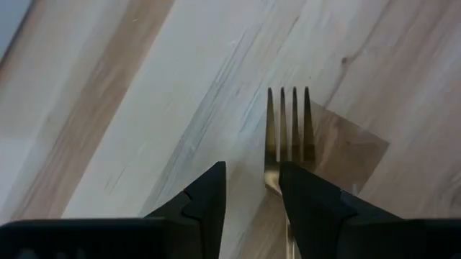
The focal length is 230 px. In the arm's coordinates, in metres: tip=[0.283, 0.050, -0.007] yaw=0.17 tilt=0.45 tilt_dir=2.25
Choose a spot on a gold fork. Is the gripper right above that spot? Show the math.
Gold fork: pixel (272, 160)
Going straight down, the gripper lands at: (256, 170)
Gap right in the image ≈ 0.008 m
Gap up in the image ≈ 0.006 m
Image right, in the arm's axes = (cos(yaw), sin(yaw)) = (cos(0.17), sin(0.17)) = (0.986, 0.169)
Image up, in the arm's axes = (-sin(yaw), cos(yaw)) = (-0.169, 0.986)
Move = gap right * image right + gap up * image up = 0.008 * (0.986, 0.169) + 0.006 * (-0.169, 0.986) = (0.007, 0.007) m
Target = tip + move = (0.283, 0.050) + (0.007, 0.007) = (0.290, 0.057) m
Length of the move = sqrt(0.007^2 + 0.007^2) = 0.010 m
Lined up (within 0.02 m)? 0.010 < 0.02, so yes
